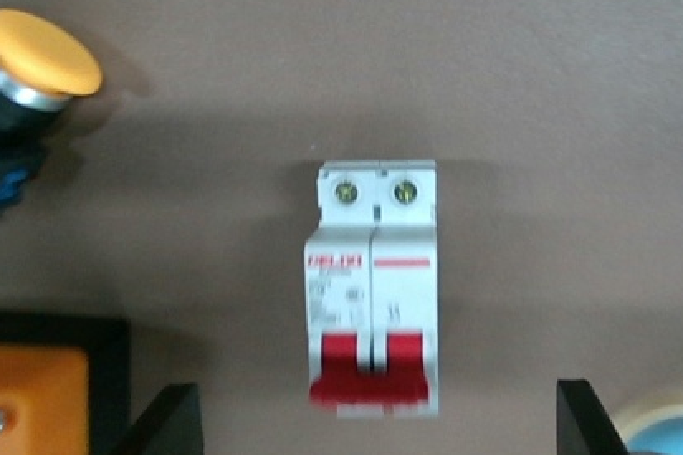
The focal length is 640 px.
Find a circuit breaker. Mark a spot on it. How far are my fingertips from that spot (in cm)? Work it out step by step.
Where the fingertips would meet: at (378, 396), depth ≈ 16.4 cm
Circuit breaker: at (371, 258), depth ≈ 17.2 cm
Ahead = object depth - fingertip depth = 17.2 - 16.4 = 0.8 cm
Right of the fingertips ≈ -0.2 cm
Down from the fingertips ≈ -3.4 cm
Straight-line distance = sqrt(ahead^2 + right^2 + down^2) = sqrt(0.8^2 + (-0.2)^2 + (-3.4)^2) = 3.5 cm
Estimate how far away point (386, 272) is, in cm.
17.2
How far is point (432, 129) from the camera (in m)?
0.23
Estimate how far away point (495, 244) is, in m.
0.23
